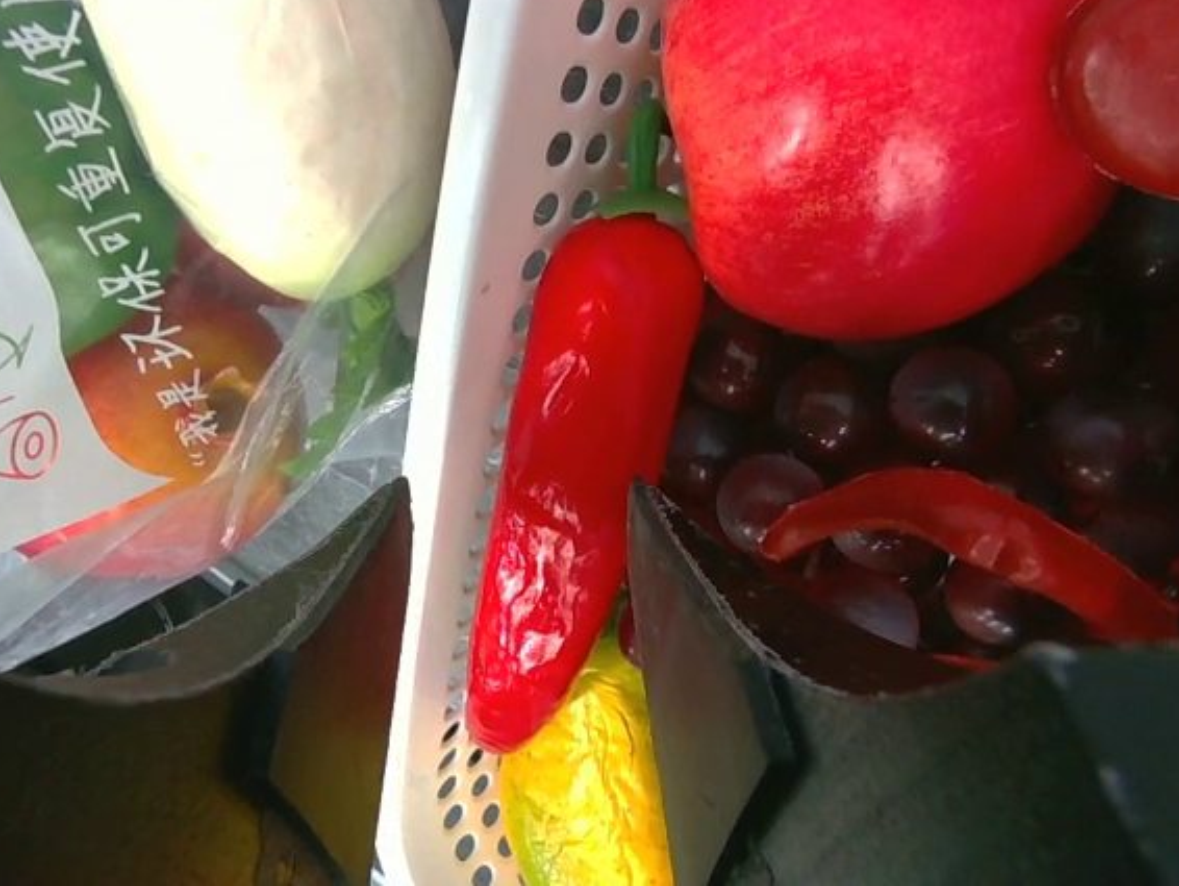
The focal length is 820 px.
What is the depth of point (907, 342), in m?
0.148
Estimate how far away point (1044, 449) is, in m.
0.132
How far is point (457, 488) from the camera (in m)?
0.173
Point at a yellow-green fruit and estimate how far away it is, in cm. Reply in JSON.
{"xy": [582, 801], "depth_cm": 20.9}
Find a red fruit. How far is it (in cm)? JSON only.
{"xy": [888, 176], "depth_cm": 11.4}
